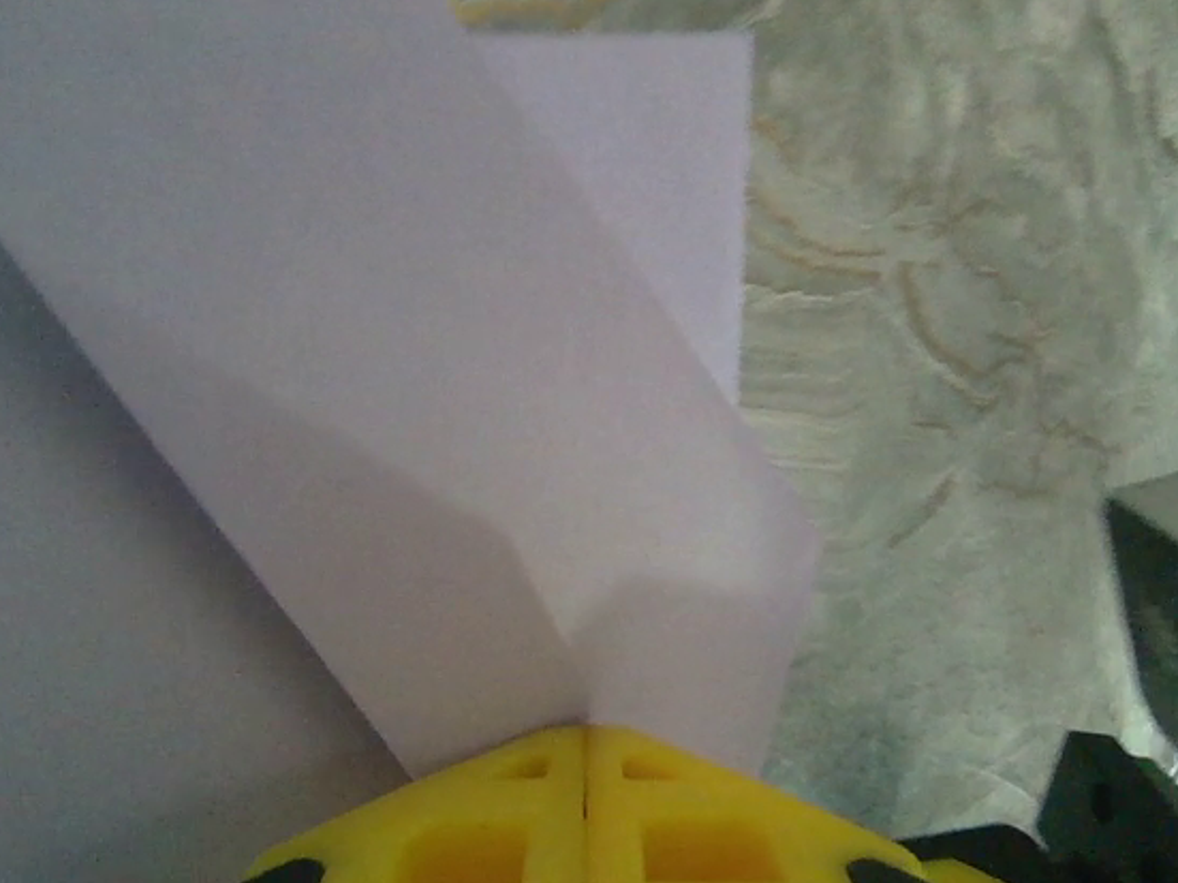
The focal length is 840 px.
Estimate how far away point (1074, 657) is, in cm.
25.2
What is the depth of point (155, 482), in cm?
6.6
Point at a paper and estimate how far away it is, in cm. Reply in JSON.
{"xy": [255, 169], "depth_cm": 6.2}
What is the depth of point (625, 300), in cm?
8.8
